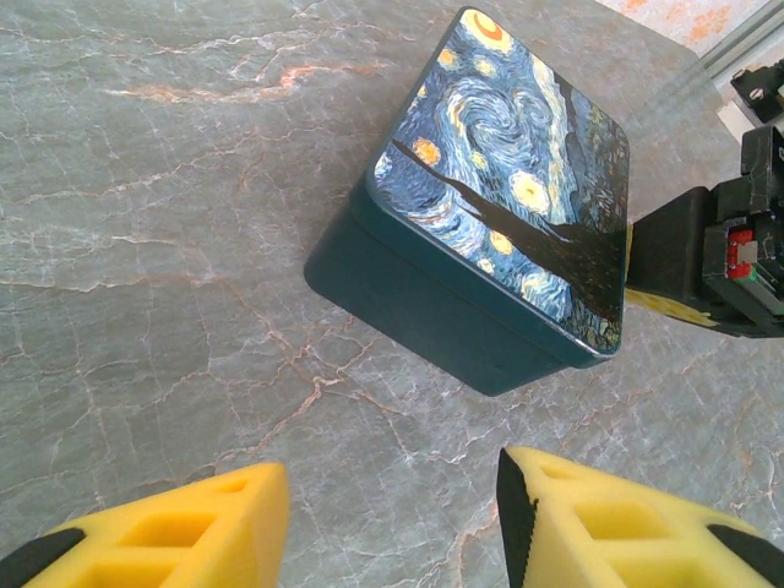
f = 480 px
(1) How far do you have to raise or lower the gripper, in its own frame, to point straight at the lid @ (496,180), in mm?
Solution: Up: 26 mm
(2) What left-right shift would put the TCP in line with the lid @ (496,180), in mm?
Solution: Right: 44 mm
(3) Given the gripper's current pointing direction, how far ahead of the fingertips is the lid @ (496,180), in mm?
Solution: 140 mm
